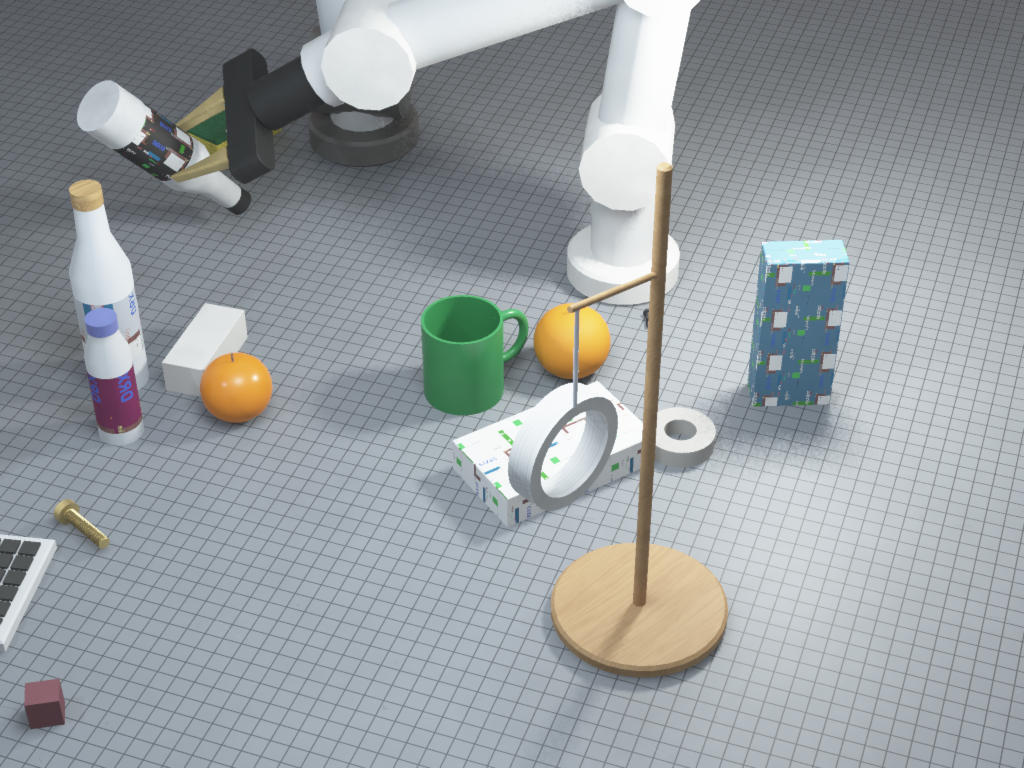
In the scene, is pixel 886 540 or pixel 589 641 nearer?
pixel 589 641

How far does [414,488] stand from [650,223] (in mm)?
416

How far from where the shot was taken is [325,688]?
150.1cm

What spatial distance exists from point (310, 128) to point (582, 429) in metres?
0.653

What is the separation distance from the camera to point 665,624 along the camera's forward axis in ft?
5.045

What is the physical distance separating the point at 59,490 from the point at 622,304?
62.5 centimetres

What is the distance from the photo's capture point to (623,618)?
154.3cm

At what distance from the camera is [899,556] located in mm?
1622

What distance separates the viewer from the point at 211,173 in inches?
77.11

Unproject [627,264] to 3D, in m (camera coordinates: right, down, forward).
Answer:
(0.125, -0.129, 1.917)

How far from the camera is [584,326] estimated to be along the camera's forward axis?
70.16 inches

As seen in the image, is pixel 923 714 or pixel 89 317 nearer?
pixel 923 714

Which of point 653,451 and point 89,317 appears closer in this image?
point 653,451

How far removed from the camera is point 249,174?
186.1cm

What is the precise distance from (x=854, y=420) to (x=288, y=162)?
2.578ft

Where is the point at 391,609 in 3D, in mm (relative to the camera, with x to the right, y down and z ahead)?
(-107, 200, 1572)

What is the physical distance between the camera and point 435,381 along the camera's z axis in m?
1.766

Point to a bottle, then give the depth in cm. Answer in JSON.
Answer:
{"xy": [103, 273], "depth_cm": 171.8}
